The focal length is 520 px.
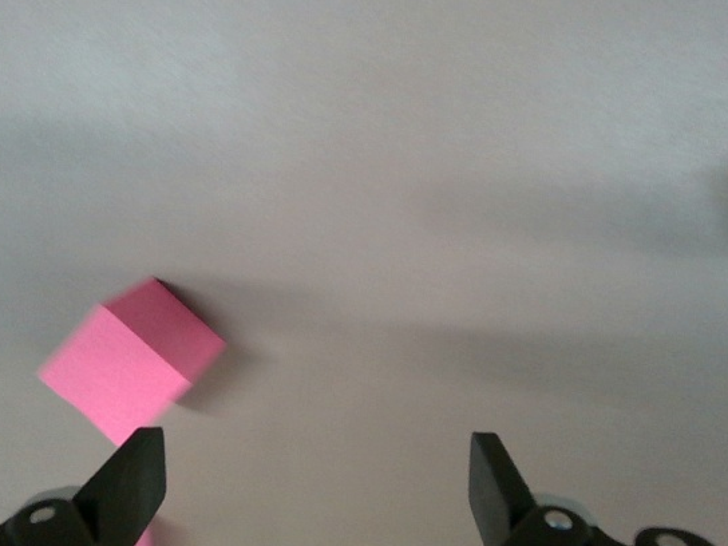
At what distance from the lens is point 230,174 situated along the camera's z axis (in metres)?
0.30

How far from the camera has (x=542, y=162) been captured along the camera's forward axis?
28.7 cm

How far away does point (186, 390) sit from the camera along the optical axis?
33.6 centimetres

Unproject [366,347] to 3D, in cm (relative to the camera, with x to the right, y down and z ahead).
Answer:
(0.1, 4.6, 32.1)

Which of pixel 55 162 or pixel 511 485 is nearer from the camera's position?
pixel 511 485

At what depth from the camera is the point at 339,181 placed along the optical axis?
0.971 ft

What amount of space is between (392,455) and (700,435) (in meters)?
0.19

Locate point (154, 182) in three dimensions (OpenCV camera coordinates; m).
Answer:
(-0.124, -0.054, 0.303)

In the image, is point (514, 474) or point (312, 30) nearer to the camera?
point (514, 474)

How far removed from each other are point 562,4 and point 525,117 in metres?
0.06

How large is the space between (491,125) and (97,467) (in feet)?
1.12

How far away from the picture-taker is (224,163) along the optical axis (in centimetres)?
29.7

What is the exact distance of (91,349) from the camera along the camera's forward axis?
26.7 centimetres

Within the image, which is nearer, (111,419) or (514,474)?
(514,474)

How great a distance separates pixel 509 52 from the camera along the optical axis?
10.79 inches

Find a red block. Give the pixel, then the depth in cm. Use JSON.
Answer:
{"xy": [134, 357], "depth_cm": 26.8}

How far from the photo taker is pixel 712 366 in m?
0.31

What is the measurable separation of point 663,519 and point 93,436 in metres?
0.38
